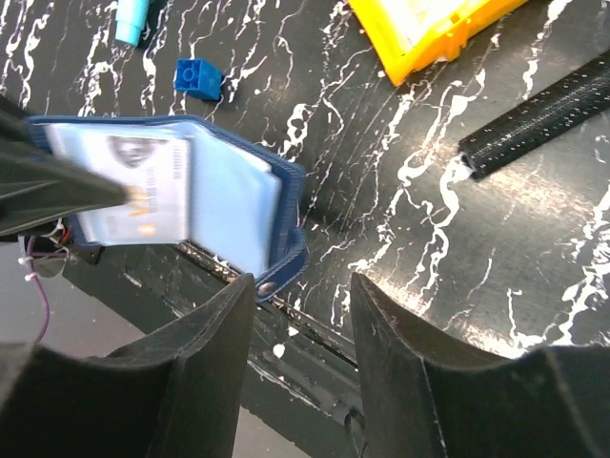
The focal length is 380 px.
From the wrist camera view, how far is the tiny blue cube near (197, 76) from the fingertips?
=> Approximately 329mm.
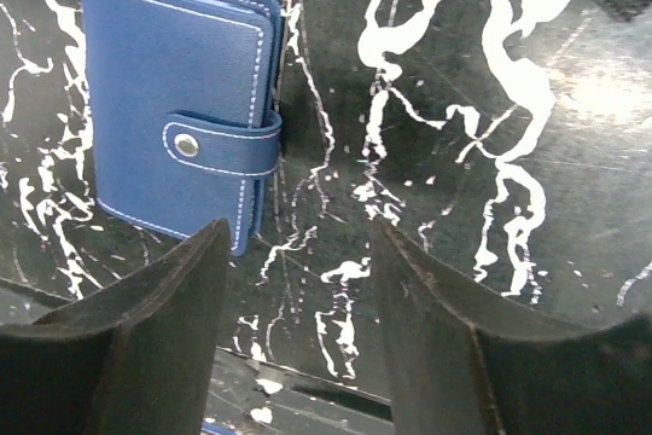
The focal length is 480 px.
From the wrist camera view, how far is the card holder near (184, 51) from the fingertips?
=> Approximately 74mm.
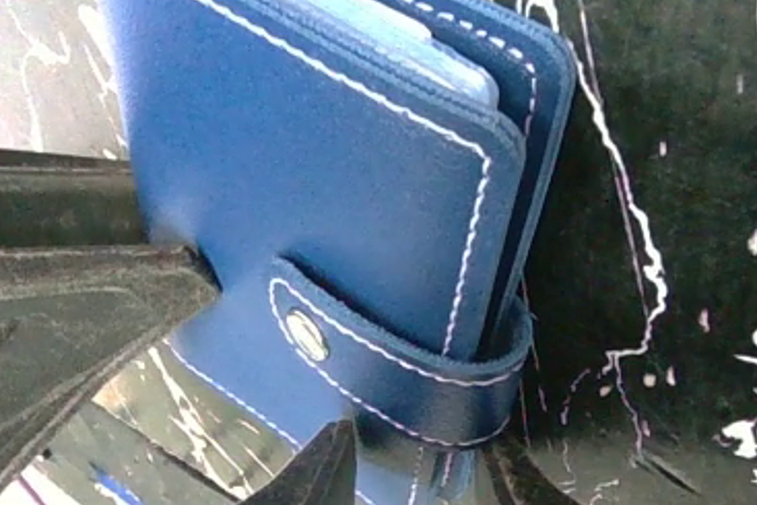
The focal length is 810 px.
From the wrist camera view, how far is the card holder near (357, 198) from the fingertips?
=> Approximately 59mm.
